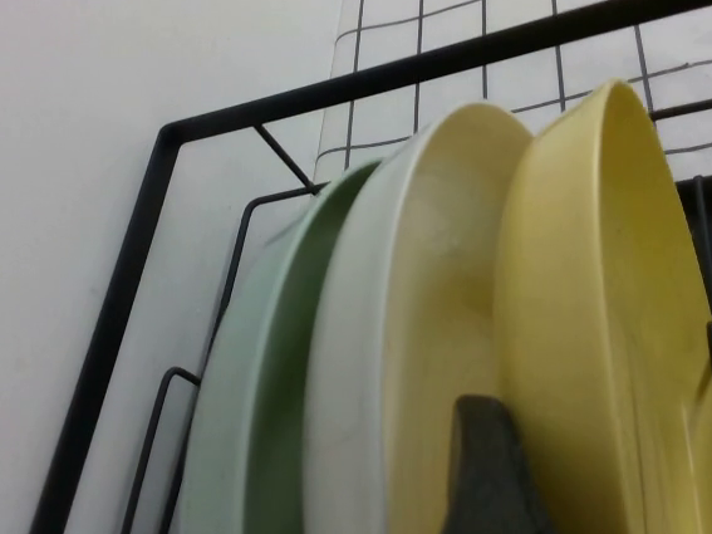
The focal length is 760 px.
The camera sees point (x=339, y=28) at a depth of 57.5 centimeters.
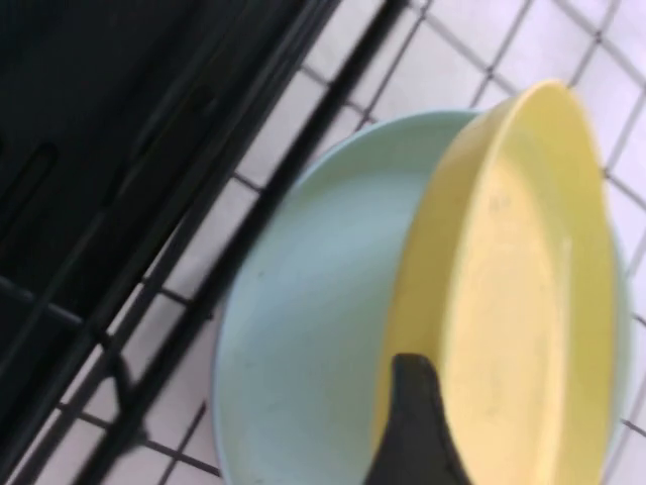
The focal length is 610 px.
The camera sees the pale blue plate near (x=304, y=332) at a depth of 24.2 centimeters.
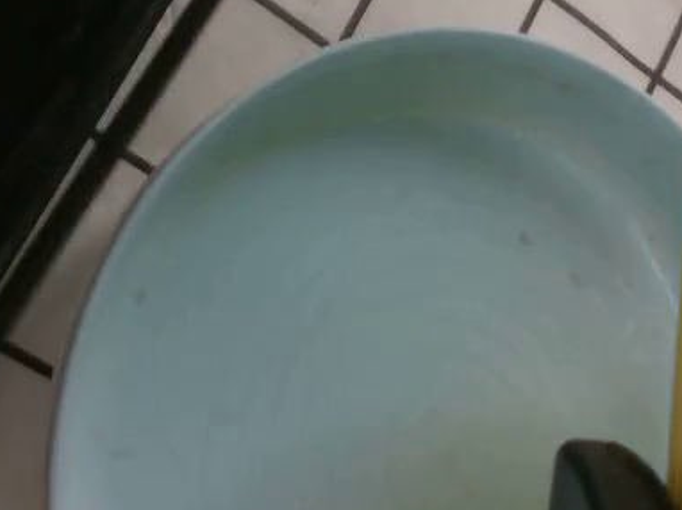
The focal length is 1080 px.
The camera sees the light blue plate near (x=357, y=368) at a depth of 24.6 centimeters.
